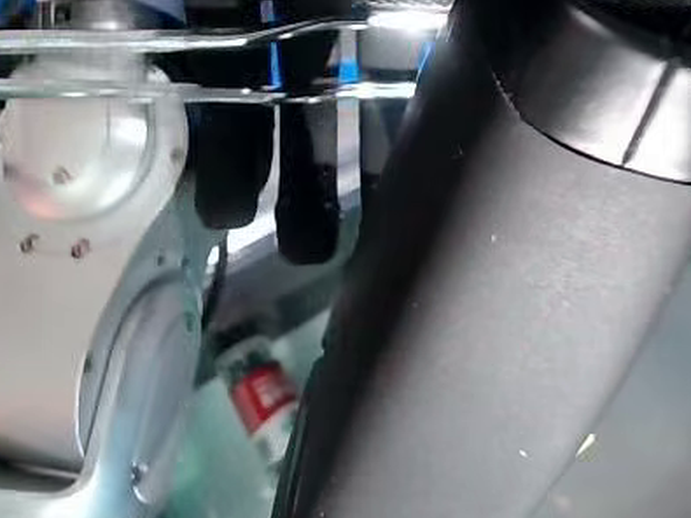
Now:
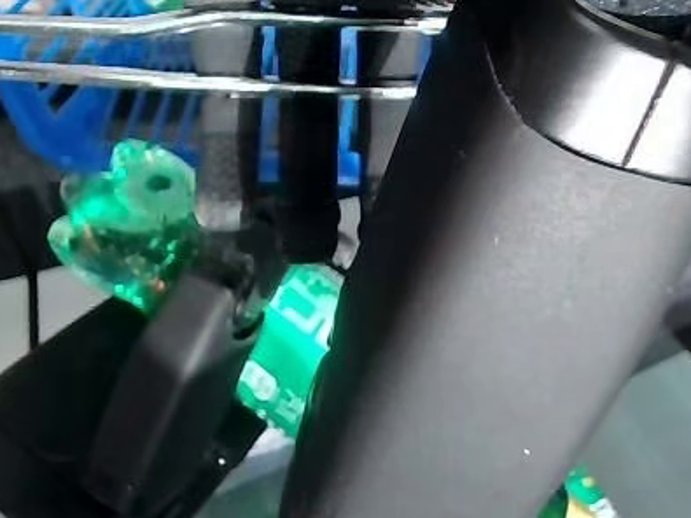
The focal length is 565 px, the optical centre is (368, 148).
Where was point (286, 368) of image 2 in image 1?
hidden
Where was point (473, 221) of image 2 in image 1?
moved
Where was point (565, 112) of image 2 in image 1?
moved
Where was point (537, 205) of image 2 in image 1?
moved
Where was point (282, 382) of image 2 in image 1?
hidden
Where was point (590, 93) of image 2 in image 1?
moved
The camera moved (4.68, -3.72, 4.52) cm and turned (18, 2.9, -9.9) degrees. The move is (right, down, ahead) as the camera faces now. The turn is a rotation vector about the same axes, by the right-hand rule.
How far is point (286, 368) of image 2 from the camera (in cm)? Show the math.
Match in image 1: hidden, so can't triangulate
Depth ≈ 19.6 cm
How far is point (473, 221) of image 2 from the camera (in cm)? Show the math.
Match in image 1: it moved, so can't triangulate
Depth ≈ 6.9 cm
